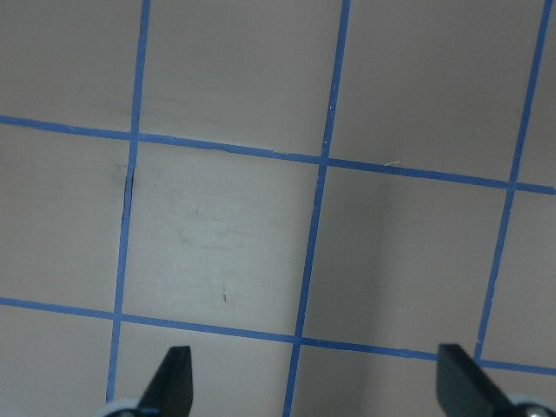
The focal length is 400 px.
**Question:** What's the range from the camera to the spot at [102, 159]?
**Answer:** I'd estimate 510 mm.

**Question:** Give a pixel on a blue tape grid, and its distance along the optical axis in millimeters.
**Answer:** [321, 166], 510 mm

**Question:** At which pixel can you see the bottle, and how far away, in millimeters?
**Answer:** I can't tell, because I don't see any bottle.

